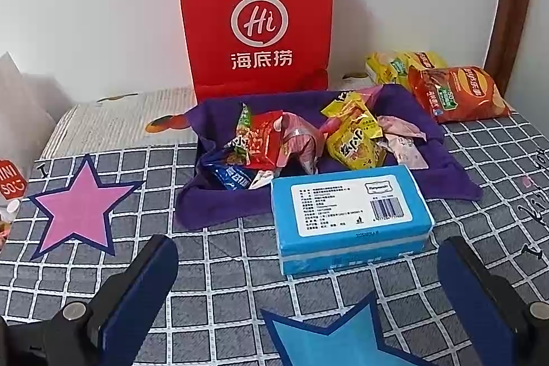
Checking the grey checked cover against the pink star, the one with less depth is the grey checked cover.
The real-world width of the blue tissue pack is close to 9.7 cm.
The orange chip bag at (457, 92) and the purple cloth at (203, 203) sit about 43.7 cm from each other.
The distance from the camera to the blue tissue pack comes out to 32.1 cm.
